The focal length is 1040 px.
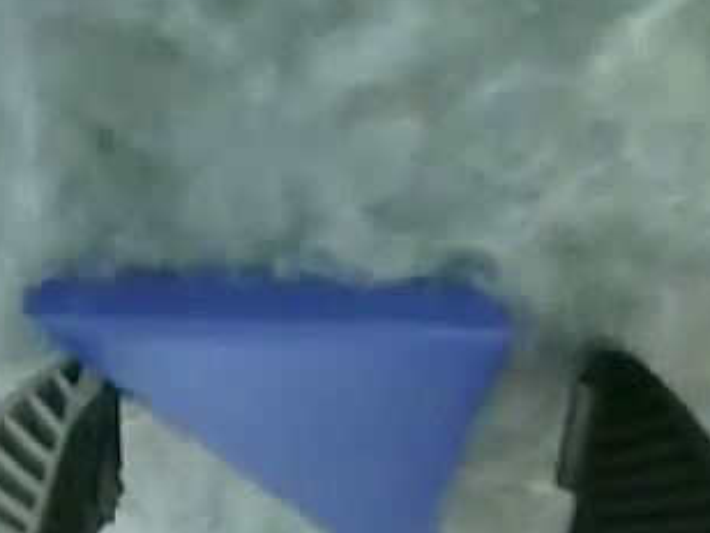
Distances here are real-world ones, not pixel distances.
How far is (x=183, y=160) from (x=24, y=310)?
23mm

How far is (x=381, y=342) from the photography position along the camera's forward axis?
0.351ft

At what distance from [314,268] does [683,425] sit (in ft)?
0.131

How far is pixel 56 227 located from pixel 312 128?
1.07 inches

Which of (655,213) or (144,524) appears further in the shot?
(144,524)

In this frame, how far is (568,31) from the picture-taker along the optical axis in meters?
0.093

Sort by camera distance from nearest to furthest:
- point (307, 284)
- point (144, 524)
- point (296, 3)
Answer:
point (296, 3) < point (307, 284) < point (144, 524)

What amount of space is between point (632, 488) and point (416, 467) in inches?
1.03

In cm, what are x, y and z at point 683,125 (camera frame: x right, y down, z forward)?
(3.0, -1.3, 10.2)

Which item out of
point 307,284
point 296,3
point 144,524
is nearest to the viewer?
point 296,3

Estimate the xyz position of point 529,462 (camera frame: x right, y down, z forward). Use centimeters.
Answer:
(2.2, 2.5, 13.5)

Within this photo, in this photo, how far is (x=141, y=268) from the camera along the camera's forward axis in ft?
0.344

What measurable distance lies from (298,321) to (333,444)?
0.060ft

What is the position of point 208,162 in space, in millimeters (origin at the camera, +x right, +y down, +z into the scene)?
(-14, -10, 97)

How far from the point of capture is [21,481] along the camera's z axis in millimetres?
96

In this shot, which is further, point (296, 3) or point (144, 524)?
point (144, 524)

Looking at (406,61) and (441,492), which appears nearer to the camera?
(406,61)

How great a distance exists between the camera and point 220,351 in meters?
0.105

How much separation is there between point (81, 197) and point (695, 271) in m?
0.064

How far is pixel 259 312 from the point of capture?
4.14 inches

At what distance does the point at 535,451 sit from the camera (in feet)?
0.438

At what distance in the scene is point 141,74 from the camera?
0.294 feet

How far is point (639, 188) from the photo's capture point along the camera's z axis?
106 millimetres
